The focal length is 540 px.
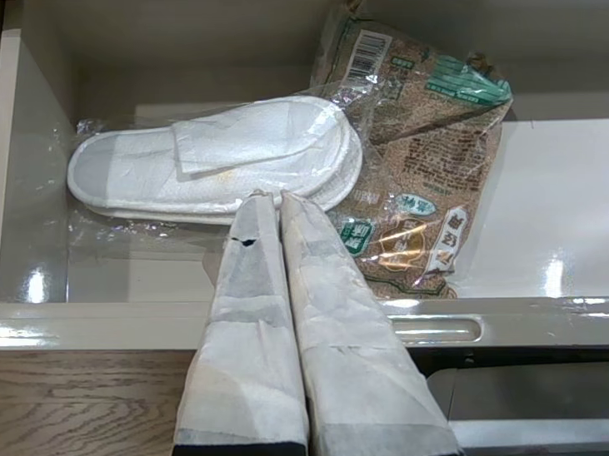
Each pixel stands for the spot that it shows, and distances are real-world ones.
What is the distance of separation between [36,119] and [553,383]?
628mm

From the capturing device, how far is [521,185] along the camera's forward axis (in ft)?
1.916

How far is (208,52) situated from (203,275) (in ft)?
0.742

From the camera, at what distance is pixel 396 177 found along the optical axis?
515 millimetres

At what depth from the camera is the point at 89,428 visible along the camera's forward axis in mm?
817

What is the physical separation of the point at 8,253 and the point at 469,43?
46.2 centimetres

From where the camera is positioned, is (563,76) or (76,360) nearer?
(563,76)

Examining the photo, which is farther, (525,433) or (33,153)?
(525,433)

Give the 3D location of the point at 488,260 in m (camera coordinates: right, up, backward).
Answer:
(0.179, -0.032, -0.562)

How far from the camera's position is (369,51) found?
497mm

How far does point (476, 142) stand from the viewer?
0.525 meters

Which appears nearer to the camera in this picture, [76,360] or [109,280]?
[109,280]

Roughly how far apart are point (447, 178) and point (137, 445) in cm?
62.7

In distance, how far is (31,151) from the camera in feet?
1.379

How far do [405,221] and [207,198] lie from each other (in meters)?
0.176

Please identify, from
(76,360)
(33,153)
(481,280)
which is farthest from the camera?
(76,360)

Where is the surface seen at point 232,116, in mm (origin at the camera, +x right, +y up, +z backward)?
(-66, 102, -492)

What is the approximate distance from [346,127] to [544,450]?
44.4 centimetres

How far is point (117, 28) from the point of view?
19.28 inches

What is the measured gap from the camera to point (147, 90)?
563 millimetres

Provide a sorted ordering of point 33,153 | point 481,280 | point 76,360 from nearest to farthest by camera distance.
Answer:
point 33,153 → point 481,280 → point 76,360

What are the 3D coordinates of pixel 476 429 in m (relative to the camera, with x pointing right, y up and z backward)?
(0.194, -0.232, -0.647)

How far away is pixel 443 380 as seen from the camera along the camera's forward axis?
2.165 ft
